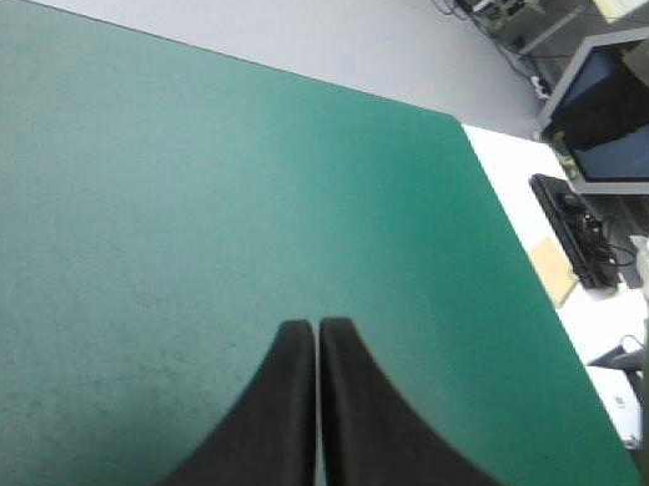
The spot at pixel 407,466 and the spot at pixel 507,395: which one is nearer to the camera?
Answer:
spot at pixel 407,466
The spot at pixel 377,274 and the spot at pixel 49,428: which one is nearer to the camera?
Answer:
spot at pixel 49,428
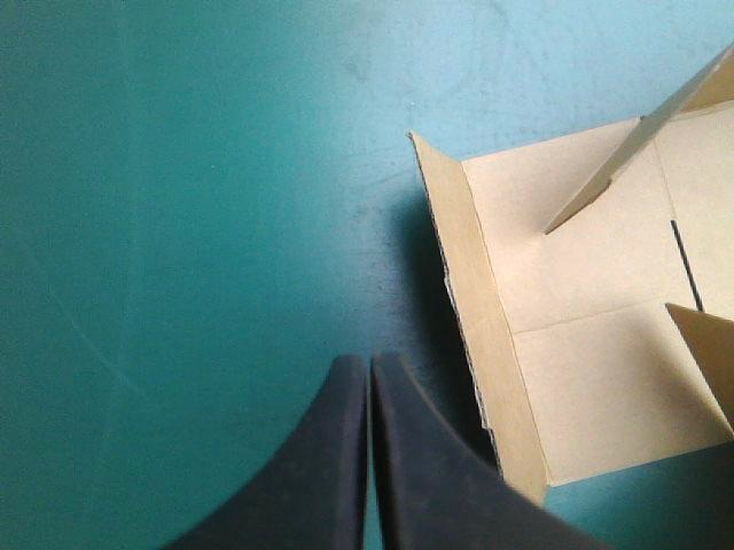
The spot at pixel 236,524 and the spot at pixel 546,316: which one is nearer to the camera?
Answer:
spot at pixel 236,524
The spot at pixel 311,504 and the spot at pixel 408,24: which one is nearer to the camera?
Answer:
spot at pixel 311,504
